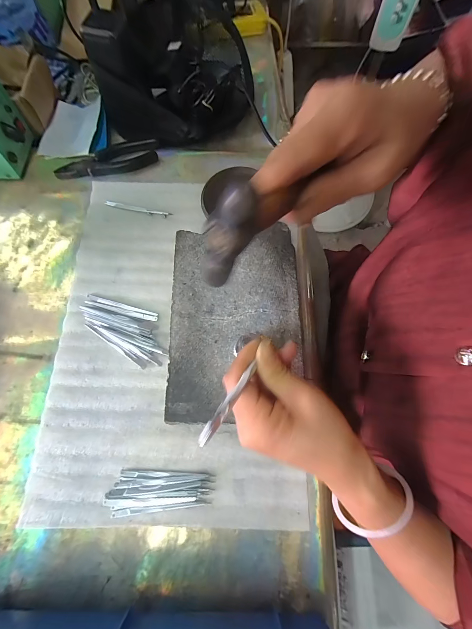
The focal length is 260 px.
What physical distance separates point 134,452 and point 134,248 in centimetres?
27.6

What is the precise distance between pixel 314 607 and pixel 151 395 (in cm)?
28.3

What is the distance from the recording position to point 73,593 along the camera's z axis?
0.276m

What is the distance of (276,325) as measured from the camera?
30.3 cm

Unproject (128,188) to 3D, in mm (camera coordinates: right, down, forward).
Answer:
(-170, -199, 414)

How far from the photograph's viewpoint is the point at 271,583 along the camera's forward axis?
0.283 meters

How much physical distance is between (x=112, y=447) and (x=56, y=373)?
12.0 centimetres

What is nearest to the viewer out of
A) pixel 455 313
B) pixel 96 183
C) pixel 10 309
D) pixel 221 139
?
pixel 455 313

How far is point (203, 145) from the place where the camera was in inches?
17.57

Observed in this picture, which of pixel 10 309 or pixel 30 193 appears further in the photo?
pixel 30 193

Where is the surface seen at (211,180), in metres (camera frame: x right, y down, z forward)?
(-0.038, -0.209, 0.406)

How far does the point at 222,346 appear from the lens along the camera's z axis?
0.964 ft

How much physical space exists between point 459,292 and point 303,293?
18.5 centimetres

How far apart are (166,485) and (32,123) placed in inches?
22.84

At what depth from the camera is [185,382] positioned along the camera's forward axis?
0.283m

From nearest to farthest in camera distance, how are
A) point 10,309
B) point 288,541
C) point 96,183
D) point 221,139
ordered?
point 288,541 → point 10,309 → point 96,183 → point 221,139

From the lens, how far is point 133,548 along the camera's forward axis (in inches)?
11.43

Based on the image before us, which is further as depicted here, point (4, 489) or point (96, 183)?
point (96, 183)

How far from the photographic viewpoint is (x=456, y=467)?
18.2 cm

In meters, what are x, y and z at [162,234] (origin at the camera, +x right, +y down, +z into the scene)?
(-0.111, -0.120, 0.395)

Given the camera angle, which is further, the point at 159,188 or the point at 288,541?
the point at 159,188

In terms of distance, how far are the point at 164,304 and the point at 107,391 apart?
0.132 m

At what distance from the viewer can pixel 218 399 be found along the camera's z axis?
0.905ft
